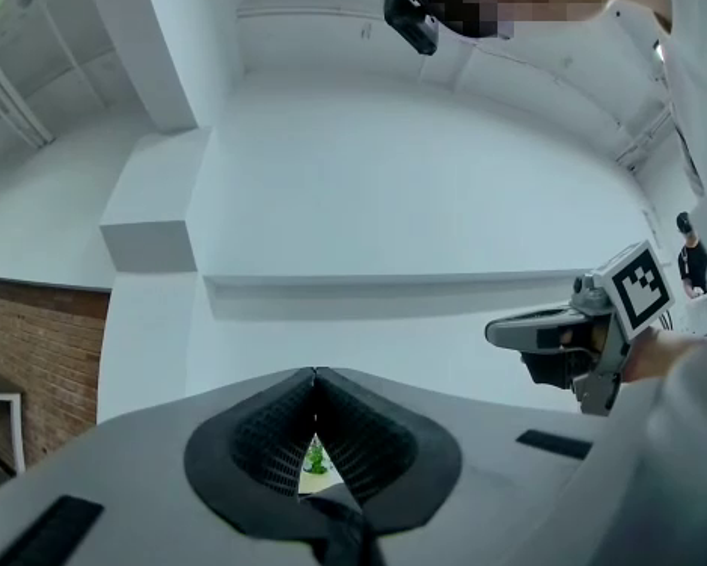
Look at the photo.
Order the surface at (317,326) and the surface at (168,331) by distance to the camera: which is closest? -> surface at (168,331)
Order the surface at (220,106) and the surface at (272,267) by distance to the camera: which is closest? -> surface at (272,267)
Order the surface at (398,76) and the surface at (134,305) by distance to the camera: which is closest? -> surface at (134,305)
What's the distance between the surface at (398,76) and the surface at (134,305) in centimeters? Digits only. -> 238.3
